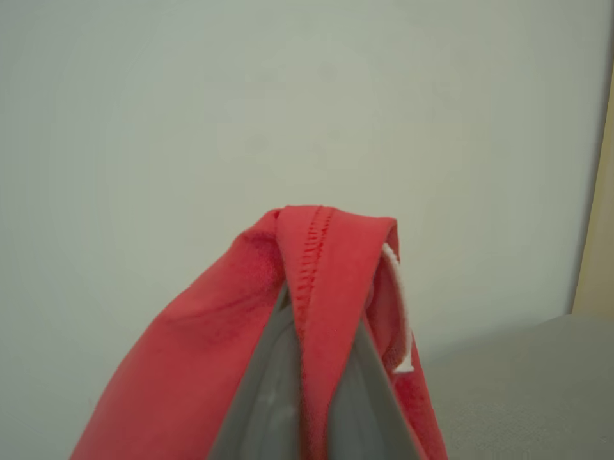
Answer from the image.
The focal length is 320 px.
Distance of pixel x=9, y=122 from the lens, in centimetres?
About 36.8 centimetres.
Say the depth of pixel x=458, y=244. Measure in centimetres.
About 60.6 centimetres.
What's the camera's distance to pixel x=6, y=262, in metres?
About 0.392 metres.
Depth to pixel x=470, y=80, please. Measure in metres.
About 0.544 metres.
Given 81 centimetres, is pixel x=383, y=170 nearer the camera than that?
Yes.
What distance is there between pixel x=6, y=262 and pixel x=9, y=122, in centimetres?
About 16.7 centimetres.
